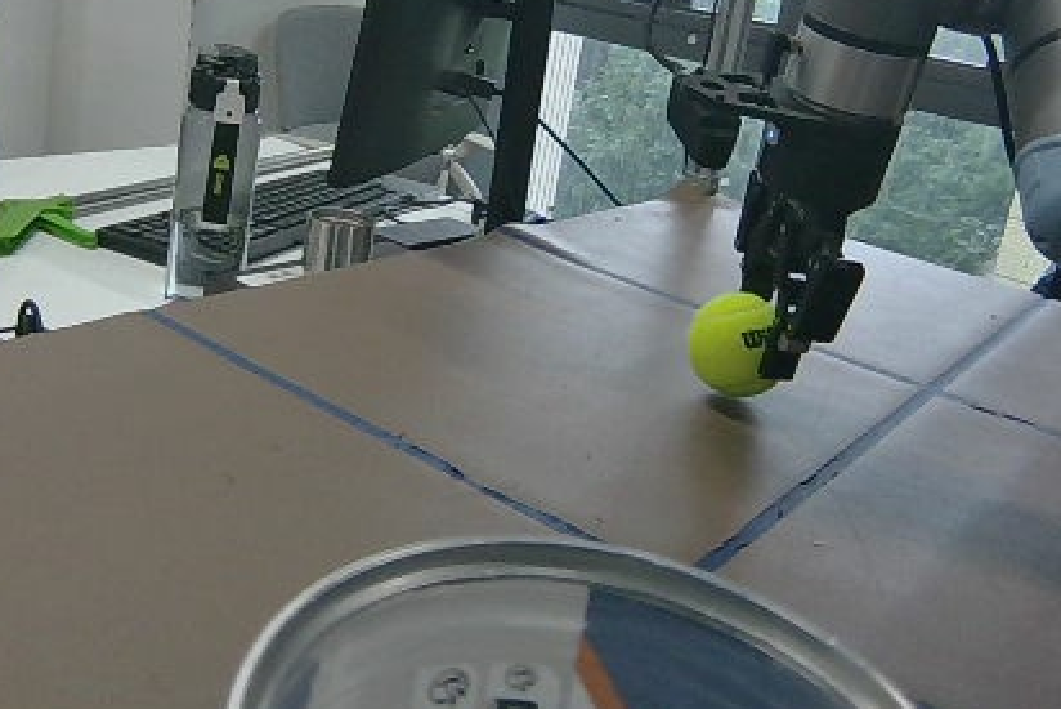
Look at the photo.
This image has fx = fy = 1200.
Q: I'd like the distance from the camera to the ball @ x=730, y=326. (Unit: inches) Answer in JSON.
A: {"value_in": 30.4}
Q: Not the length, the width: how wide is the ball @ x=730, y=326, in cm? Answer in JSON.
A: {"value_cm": 5.0}
